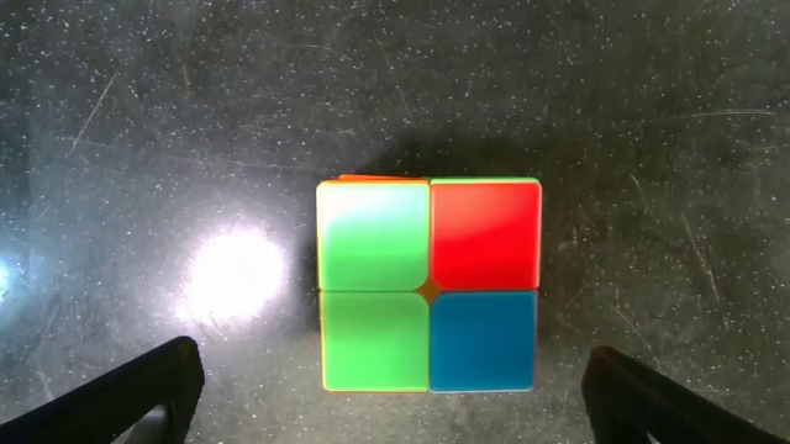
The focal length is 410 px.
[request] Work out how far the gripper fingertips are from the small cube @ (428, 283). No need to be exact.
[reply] 0.02 m
